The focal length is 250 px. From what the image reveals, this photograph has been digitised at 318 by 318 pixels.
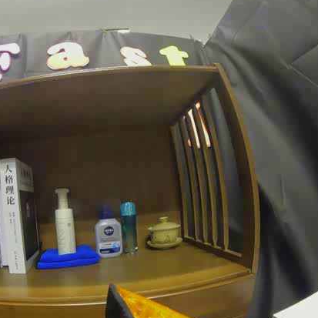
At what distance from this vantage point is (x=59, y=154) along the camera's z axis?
0.648 meters

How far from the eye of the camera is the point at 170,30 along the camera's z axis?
88.23 inches

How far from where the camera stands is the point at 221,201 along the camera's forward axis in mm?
477

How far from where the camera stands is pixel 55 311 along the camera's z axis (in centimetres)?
26.2

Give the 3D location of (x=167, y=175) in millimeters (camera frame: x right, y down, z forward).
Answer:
(24, 50, 710)

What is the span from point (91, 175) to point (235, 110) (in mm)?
426

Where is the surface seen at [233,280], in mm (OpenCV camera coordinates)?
(139, 202, 350)

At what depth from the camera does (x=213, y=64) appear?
453mm

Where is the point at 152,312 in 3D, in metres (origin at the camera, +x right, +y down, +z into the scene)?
(0.005, 0.087, 0.108)

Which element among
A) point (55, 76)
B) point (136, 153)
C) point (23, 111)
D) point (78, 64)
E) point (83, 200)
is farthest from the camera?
point (78, 64)

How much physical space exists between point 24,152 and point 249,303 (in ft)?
2.223

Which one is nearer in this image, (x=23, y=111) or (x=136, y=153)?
(x=23, y=111)

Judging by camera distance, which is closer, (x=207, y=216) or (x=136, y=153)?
(x=207, y=216)

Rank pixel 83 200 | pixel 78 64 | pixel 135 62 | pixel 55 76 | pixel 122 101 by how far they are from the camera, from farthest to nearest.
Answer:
1. pixel 135 62
2. pixel 78 64
3. pixel 83 200
4. pixel 122 101
5. pixel 55 76

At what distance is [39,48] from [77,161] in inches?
42.36

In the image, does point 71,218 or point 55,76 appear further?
point 71,218

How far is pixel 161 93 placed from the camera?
1.657 feet

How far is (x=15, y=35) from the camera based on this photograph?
1251mm

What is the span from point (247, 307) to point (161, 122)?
21.00 inches

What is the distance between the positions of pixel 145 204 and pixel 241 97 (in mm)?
1133

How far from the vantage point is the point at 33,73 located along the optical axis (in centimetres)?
117.1

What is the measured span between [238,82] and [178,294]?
1.510m

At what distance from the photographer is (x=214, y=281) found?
34.6 cm
